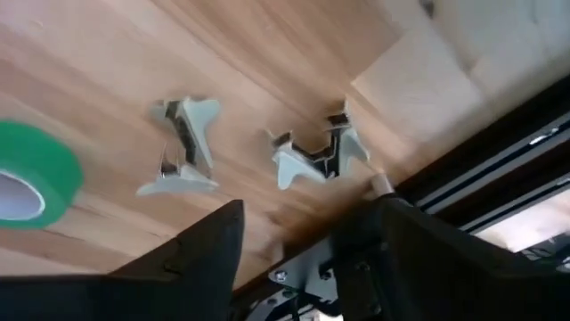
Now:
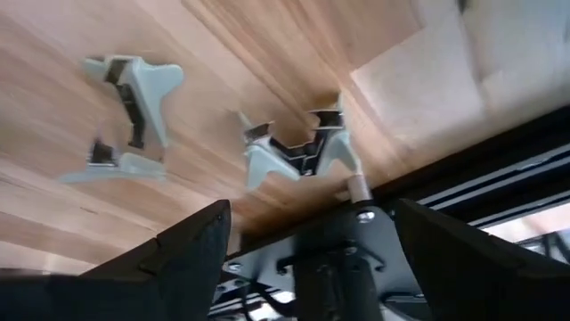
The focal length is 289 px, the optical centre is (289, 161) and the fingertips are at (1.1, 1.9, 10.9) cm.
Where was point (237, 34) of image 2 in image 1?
[255, 67]
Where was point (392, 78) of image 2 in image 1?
[388, 81]
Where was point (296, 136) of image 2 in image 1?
[316, 143]
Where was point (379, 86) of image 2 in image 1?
[379, 90]
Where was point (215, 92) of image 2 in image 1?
[245, 115]
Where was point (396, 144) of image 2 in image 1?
[408, 139]
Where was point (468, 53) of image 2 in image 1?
[450, 50]
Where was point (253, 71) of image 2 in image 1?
[272, 94]
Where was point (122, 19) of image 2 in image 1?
[171, 70]
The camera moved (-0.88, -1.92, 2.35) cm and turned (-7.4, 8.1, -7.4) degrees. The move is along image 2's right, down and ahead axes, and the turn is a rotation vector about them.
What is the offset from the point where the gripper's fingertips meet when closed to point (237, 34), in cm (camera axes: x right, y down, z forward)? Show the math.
In image 1: (255, 67)
Lens distortion: small
Corrected for the turn = (255, 67) rotated by (7.4, -8.1, 7.4) degrees = (226, 14)
Parallax in y = 14 - 34 = -20 px
Pixels from centre = 14 - 161 = -147 px
Depth = (focal length × move down - pixels from centre × move ahead) / parallax = (289 × (-1.92) - (-147) × 2.35) / (-20) = (-554.88 - (-345.45)) / (-20) = -209.43 / (-20) = 10.5 cm
Right of the camera = (x - centre x) × depth / focal length = (237 - 289) × 10.5 / 289 = -1.9 cm
Down from the camera = (y - centre y) × depth / focal length = (34 - 161) × 10.5 / 289 = -4.6 cm
From the fingertips = (right, down, depth) - fingertips = (-1.9, -4.6, 10.5) - (1.1, 1.9, 10.9) = (-3.0, -6.5, -0.4) cm
Would closing now pinch that exact spot? no
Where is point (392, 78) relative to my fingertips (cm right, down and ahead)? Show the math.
In image 1: (388, 81)
Lens distortion: small
Corrected for the turn = (388, 81) rotated by (7.4, -8.1, 7.4) degrees = (359, 54)
Parallax in x = 359 - 392 = -33 px
Pixels from centre = 359 - 289 = 70 px
Depth = (focal length × move right - pixels from centre × move ahead) / parallax = (289 × (-0.88) - 70 × 2.35) / (-33) = (-254.32 - 164.5) / (-33) = -418.82 / (-33) = 12.7 cm
Right of the camera = (x - centre x) × depth / focal length = (392 - 289) × 12.7 / 289 = 4.5 cm
Down from the camera = (y - centre y) × depth / focal length = (78 - 161) × 12.7 / 289 = -3.6 cm
From the fingertips = (right, down, depth) - fingertips = (4.5, -3.6, 12.7) - (1.1, 1.9, 10.9) = (3.4, -5.5, 1.8) cm
Would closing now pinch that exact spot? no
